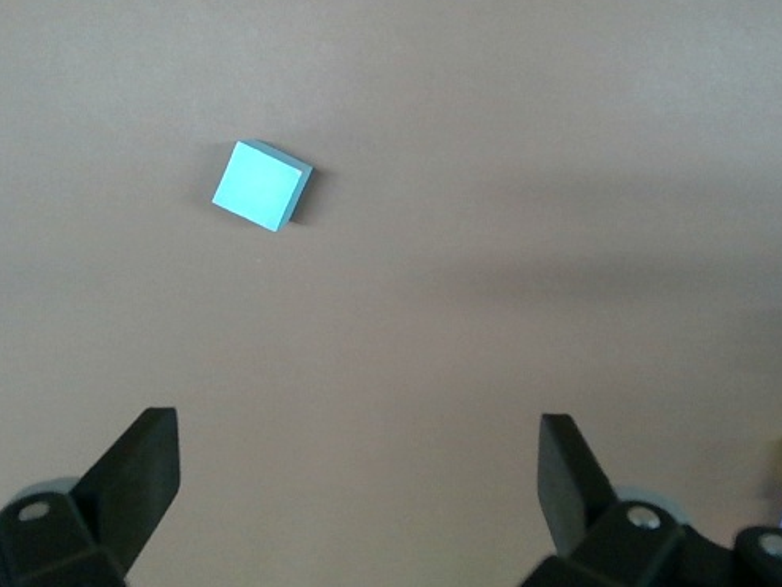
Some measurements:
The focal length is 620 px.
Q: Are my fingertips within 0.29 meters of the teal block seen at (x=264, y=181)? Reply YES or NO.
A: NO
